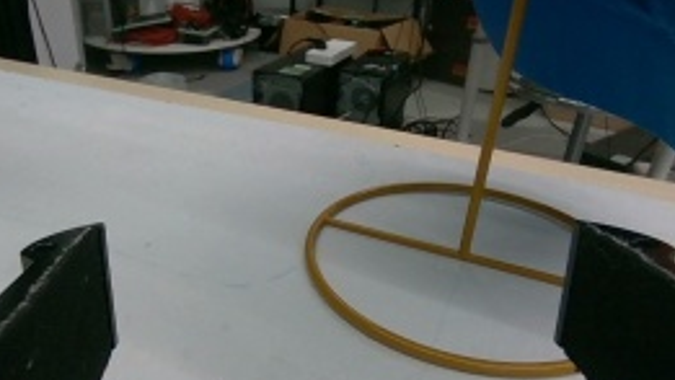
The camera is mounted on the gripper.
Of the two, the point at (x=358, y=81) and the point at (x=580, y=270), which one is farther back? Answer: the point at (x=358, y=81)
Of the two, the point at (x=290, y=363) and the point at (x=484, y=228), which one is farther back? Answer: the point at (x=484, y=228)
Of the two, the point at (x=653, y=293) and the point at (x=634, y=151), which one is farther back? Answer: the point at (x=634, y=151)
